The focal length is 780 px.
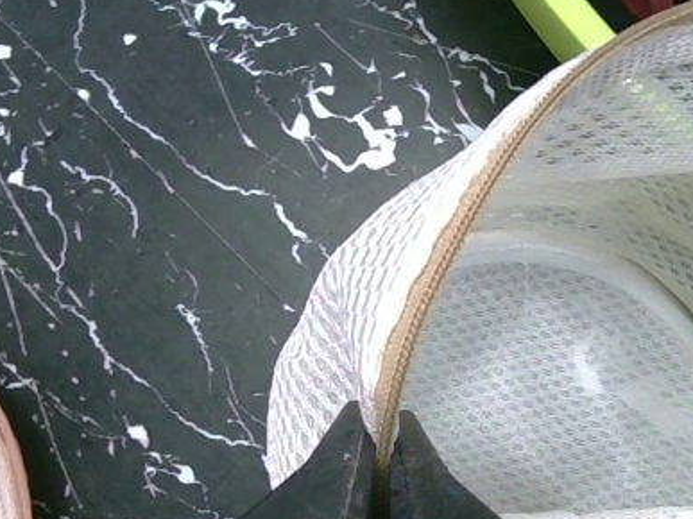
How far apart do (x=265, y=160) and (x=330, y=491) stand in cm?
20.5

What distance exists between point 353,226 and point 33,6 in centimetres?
14.9

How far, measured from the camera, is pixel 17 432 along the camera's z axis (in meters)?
0.279

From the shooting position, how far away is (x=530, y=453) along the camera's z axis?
0.247 metres

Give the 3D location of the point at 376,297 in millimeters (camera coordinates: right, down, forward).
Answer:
(6, 7, 136)

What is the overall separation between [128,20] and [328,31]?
0.076 m

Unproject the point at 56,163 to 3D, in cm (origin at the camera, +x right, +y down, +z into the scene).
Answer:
(-10.6, -3.5, 29.6)

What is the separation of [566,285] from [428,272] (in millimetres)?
140

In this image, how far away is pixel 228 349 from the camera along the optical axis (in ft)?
0.909

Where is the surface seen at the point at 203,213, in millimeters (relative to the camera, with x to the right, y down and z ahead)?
(-51, -16, 287)

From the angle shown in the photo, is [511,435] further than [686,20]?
Yes

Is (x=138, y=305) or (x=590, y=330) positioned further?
(x=138, y=305)

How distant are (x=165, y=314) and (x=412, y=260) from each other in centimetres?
17.1

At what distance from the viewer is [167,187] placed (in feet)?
0.950

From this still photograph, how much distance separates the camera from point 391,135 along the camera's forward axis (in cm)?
28.5

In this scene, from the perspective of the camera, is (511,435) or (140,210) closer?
(511,435)

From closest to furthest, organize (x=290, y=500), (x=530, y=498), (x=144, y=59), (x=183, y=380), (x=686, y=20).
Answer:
(x=290, y=500) < (x=686, y=20) < (x=530, y=498) < (x=183, y=380) < (x=144, y=59)

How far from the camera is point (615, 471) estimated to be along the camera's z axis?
243mm

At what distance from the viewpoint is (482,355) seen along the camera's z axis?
0.254 m

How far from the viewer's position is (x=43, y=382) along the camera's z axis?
282 mm

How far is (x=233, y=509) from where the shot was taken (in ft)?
0.876

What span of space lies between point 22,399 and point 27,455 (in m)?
0.020

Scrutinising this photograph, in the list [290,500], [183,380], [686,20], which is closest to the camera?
[290,500]
